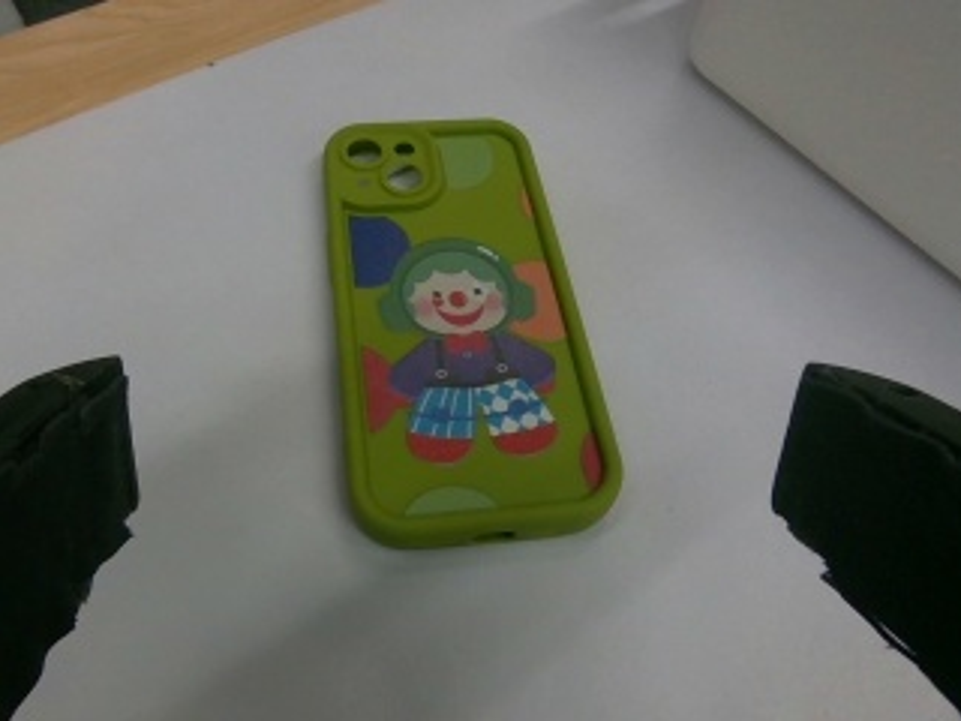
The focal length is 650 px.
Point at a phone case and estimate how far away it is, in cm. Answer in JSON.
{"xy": [485, 464], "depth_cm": 17.8}
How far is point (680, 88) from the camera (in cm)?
27.1
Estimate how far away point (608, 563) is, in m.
0.177
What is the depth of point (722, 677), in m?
0.164
